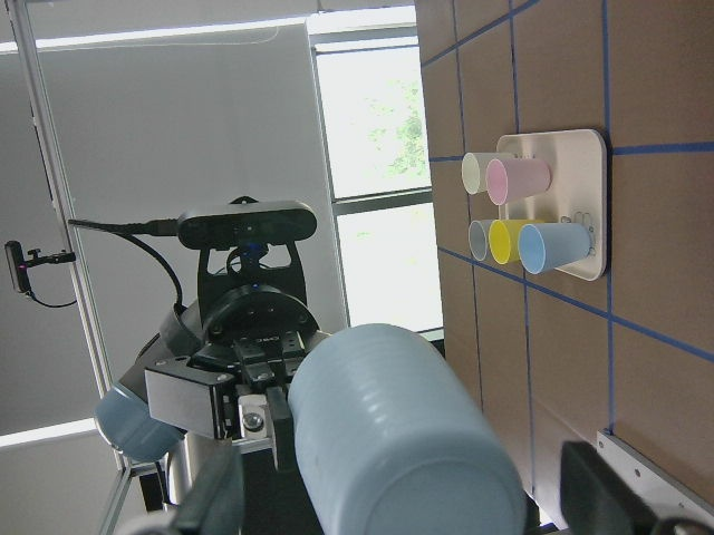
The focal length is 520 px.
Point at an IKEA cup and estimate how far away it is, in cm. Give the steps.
Location: (504, 231)
Opposite edges: (515, 220), (515, 260)
Size in the image = 260 - 220 = 40 px
Real size ~ 6.7 cm
Distance = focal length * real size / size in the image = 520 * 6.7 / 40 = 87.1 cm
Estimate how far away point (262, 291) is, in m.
0.308
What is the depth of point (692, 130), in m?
0.563
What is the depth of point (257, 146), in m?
2.406
